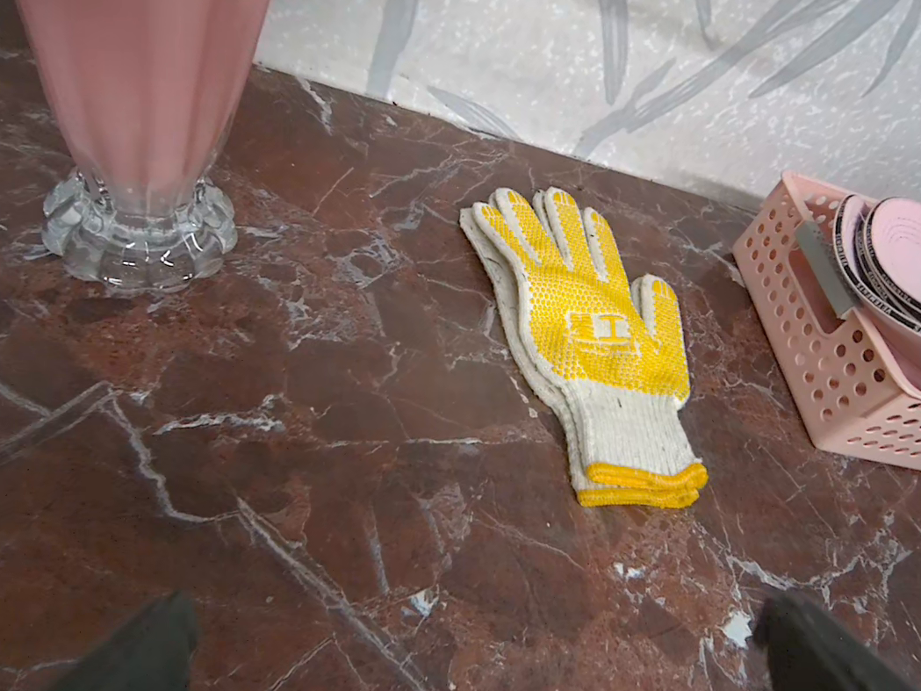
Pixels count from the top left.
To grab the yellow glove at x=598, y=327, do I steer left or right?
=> right
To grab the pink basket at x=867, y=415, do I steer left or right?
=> right
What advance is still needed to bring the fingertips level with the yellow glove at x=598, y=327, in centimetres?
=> 28.0 cm
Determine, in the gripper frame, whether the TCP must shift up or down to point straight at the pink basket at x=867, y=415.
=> down
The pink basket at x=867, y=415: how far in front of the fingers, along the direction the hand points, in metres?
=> 0.247 m
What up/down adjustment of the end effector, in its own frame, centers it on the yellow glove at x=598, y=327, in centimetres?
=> 10.9 cm down
